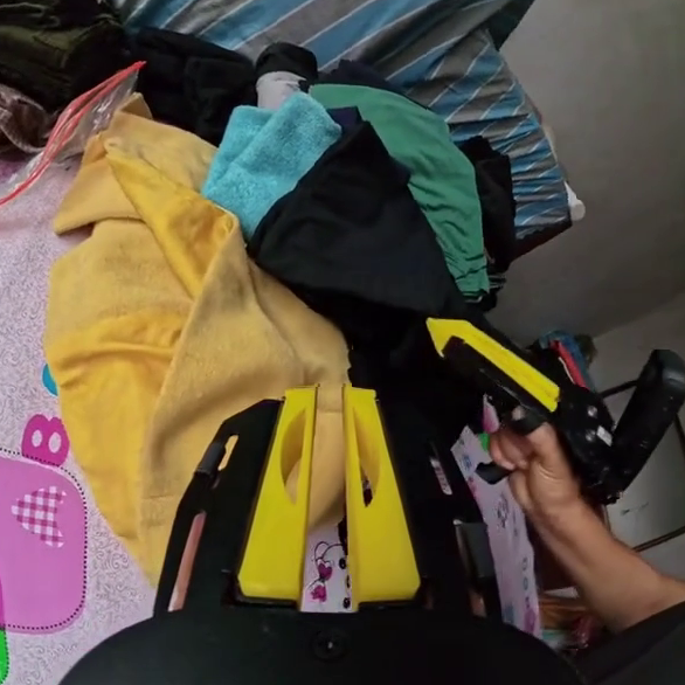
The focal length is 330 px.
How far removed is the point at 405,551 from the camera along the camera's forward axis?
63 mm

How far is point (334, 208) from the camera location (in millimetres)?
346

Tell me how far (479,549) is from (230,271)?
0.814 ft

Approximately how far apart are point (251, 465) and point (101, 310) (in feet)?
0.628

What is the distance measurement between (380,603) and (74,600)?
212 mm

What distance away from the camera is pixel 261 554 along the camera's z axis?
0.197ft

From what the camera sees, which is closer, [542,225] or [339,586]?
[339,586]

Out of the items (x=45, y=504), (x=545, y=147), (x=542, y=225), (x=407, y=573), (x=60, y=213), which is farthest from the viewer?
(x=542, y=225)

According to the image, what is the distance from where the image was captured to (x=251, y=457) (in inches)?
3.40

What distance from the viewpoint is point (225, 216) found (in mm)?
273

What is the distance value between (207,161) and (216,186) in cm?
9.2

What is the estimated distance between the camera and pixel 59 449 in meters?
0.165

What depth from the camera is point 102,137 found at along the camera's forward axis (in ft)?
0.893

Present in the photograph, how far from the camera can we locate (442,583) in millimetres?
55

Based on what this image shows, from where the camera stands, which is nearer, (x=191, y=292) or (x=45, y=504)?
(x=45, y=504)

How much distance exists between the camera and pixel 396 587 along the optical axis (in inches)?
2.18

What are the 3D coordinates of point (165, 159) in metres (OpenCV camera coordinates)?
(-0.190, -0.211, 0.310)

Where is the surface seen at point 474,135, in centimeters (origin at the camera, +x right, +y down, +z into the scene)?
(37.7, -60.3, 82.1)

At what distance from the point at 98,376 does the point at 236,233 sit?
6.35 inches

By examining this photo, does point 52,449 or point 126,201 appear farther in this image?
point 126,201

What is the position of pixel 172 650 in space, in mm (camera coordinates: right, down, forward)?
(-28, 50, 34)

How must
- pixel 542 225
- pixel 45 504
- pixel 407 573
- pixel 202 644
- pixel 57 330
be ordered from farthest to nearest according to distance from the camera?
pixel 542 225, pixel 57 330, pixel 45 504, pixel 407 573, pixel 202 644
